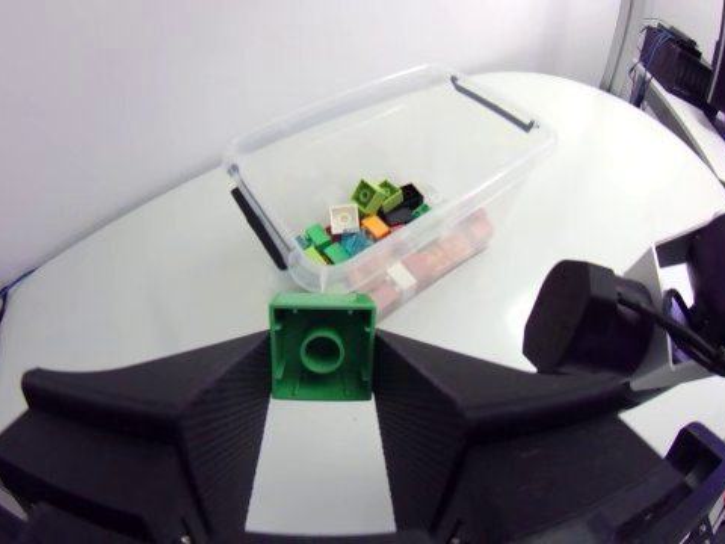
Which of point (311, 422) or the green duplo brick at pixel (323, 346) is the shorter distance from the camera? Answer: Looks like the green duplo brick at pixel (323, 346).
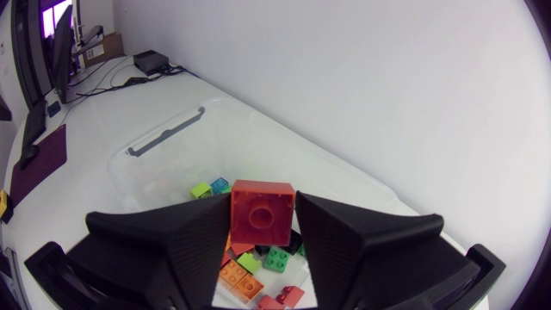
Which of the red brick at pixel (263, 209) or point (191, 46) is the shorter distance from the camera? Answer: Looks like the red brick at pixel (263, 209).
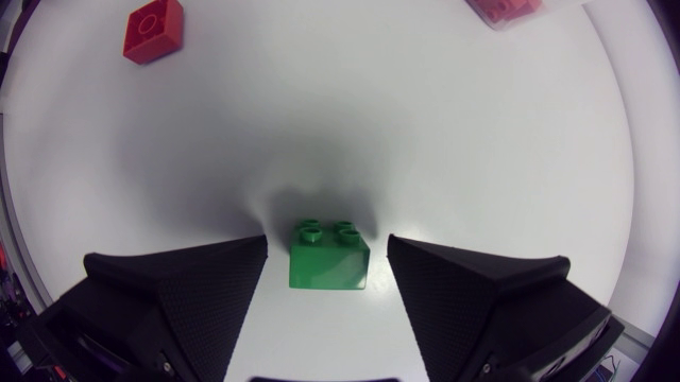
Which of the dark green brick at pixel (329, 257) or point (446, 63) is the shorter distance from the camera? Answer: Looks like the dark green brick at pixel (329, 257).
